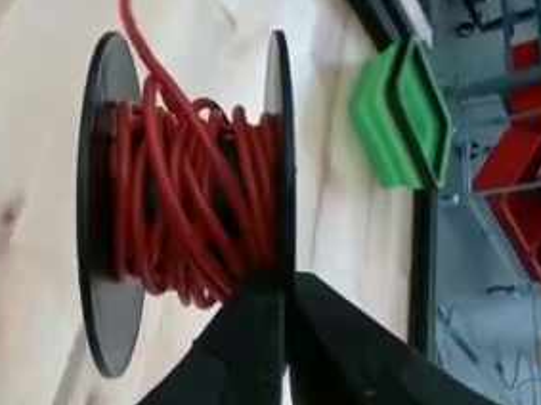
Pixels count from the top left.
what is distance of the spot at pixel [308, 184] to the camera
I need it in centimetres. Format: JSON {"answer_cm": 45.8}
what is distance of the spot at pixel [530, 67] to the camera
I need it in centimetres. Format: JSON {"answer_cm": 340.8}
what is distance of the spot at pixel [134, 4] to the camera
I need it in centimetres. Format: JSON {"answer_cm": 32.2}
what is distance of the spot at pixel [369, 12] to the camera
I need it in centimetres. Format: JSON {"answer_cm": 59.9}
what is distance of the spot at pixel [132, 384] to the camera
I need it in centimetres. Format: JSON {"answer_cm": 27.8}
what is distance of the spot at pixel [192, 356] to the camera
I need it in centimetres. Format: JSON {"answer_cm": 7.2}
